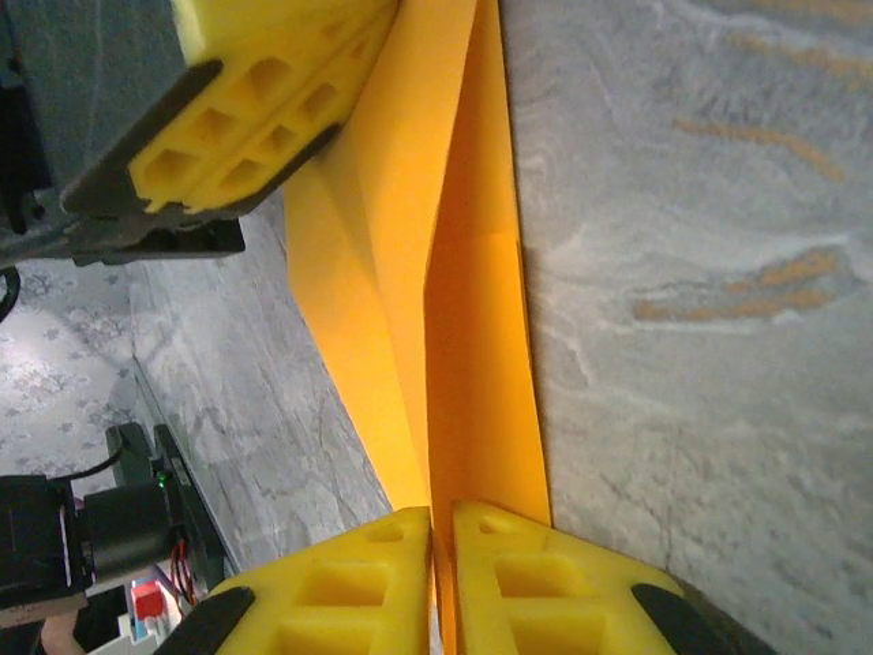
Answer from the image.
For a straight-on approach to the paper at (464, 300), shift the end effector 3 mm right and 37 mm up.
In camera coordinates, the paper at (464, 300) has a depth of 91 mm.
